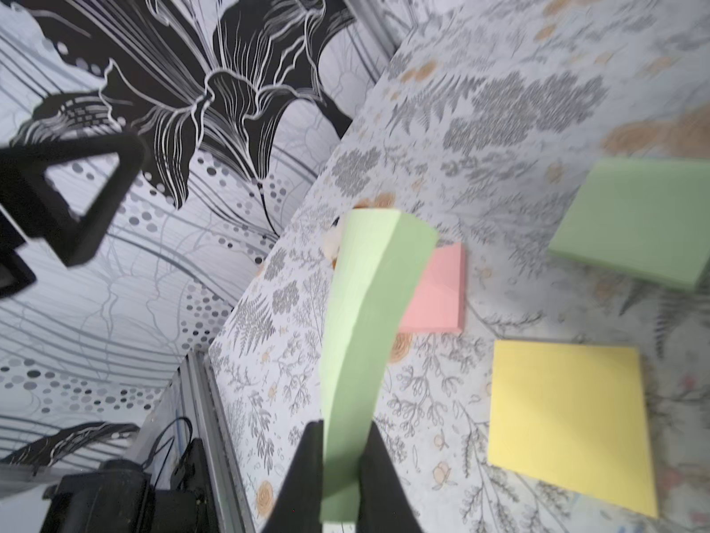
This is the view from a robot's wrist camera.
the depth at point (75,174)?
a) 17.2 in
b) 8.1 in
a
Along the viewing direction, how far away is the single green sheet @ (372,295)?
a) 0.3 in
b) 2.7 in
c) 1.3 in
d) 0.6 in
b
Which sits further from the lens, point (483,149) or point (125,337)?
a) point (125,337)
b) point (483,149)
a
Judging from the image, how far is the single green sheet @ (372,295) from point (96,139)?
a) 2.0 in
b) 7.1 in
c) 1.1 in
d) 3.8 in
b
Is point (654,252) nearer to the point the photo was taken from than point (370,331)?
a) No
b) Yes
a
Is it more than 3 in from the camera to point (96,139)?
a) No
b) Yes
b
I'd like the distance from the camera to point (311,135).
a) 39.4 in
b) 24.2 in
b
